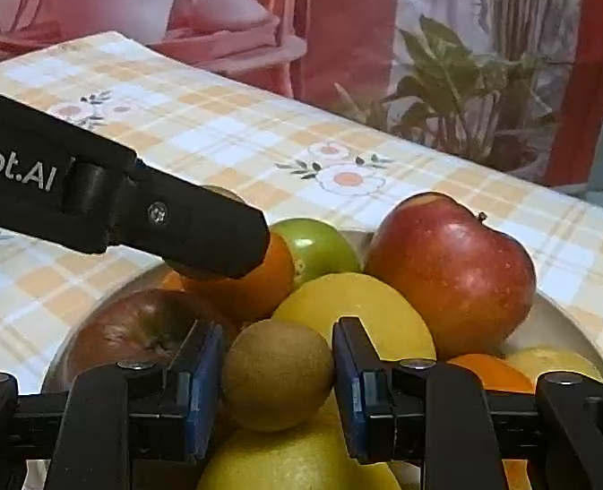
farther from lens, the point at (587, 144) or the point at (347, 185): the point at (587, 144)
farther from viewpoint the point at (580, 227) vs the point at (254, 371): the point at (580, 227)
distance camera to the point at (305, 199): 371 mm
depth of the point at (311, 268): 246 mm
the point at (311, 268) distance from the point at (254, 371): 115 mm
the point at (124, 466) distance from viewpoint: 72 mm
